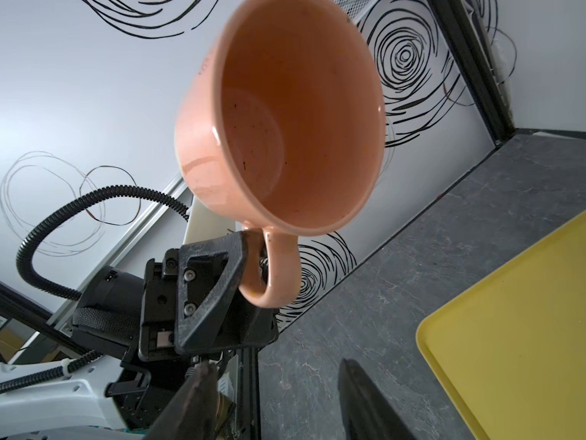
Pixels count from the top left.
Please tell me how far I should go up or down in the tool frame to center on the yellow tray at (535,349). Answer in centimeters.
15.2 cm down.
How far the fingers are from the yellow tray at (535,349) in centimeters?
35.1 cm.
